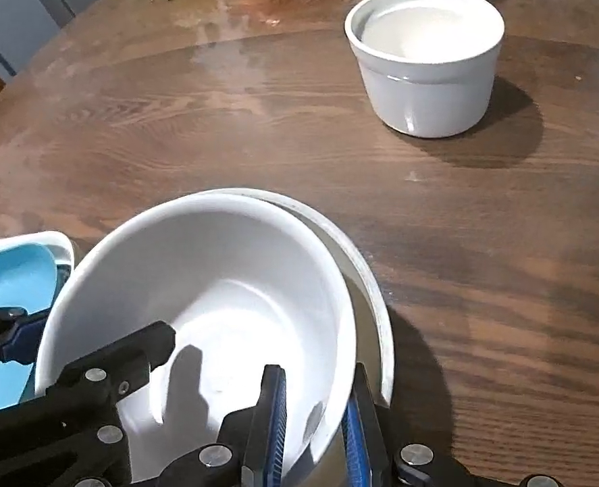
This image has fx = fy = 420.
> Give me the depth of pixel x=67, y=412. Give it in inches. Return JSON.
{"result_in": 3.8}
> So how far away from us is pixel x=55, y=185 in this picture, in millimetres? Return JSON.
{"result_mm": 312}
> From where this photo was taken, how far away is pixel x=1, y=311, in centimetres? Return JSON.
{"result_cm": 13.2}
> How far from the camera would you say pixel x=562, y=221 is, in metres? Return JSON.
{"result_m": 0.182}
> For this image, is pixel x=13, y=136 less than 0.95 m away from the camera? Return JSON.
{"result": true}
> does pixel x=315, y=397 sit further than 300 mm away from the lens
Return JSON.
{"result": false}
